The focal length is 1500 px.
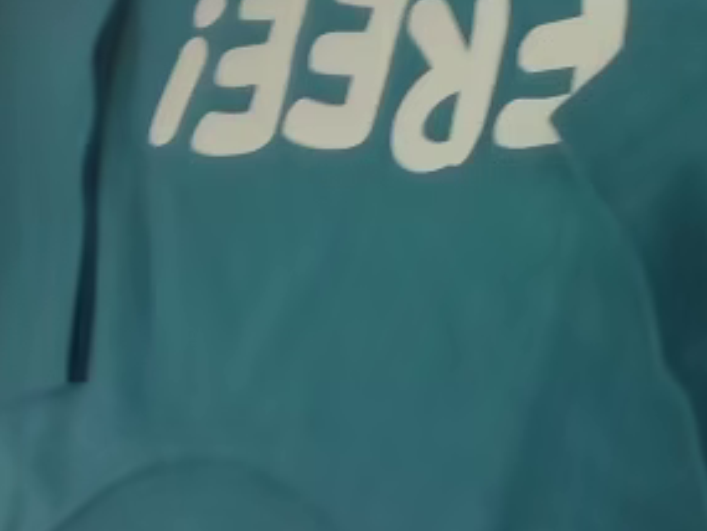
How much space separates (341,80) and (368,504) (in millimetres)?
119

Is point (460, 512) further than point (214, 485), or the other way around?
point (214, 485)

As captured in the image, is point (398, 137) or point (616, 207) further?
point (398, 137)

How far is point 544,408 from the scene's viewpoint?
1.061 ft

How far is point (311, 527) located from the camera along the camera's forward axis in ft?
1.19

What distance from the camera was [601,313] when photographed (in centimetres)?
32.0

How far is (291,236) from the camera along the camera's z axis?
1.320 ft

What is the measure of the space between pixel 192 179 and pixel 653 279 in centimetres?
17.2

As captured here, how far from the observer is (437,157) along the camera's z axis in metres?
0.37

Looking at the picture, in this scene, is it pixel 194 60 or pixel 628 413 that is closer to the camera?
pixel 628 413

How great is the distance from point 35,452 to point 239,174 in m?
0.10

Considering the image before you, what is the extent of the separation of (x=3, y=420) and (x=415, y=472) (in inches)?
6.79

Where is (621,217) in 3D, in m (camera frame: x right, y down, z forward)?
(0.058, -0.010, 0.324)

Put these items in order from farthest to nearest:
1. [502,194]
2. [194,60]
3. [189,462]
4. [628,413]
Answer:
[194,60], [189,462], [502,194], [628,413]

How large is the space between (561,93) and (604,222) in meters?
0.04

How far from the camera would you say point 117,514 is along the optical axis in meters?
0.42

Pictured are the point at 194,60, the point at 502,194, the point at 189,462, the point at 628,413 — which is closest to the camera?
the point at 628,413

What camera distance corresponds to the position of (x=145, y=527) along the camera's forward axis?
16.08 inches

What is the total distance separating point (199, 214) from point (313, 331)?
68 mm

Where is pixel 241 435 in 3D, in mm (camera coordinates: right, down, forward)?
(-28, 43, 392)

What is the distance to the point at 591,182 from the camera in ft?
1.09

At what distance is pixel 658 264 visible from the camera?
31.3cm

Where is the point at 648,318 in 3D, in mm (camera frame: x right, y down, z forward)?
(62, 11, 311)
